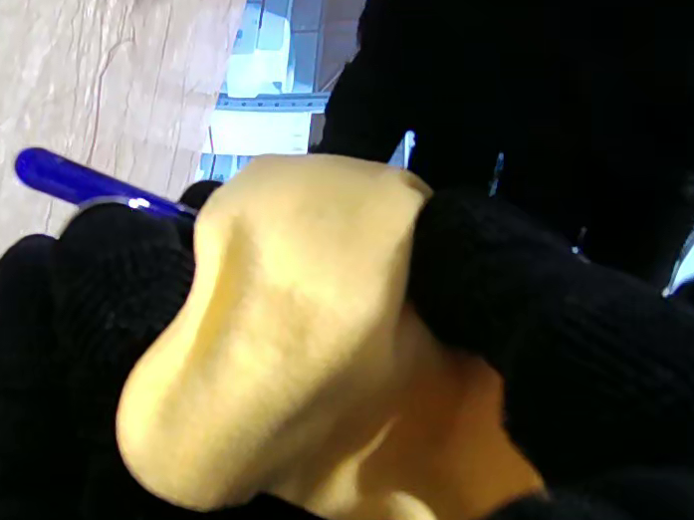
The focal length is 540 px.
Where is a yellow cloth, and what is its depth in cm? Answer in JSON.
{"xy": [301, 400], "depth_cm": 7.3}
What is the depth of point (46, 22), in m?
0.28
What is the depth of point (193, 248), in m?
0.08
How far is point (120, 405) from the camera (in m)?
0.07
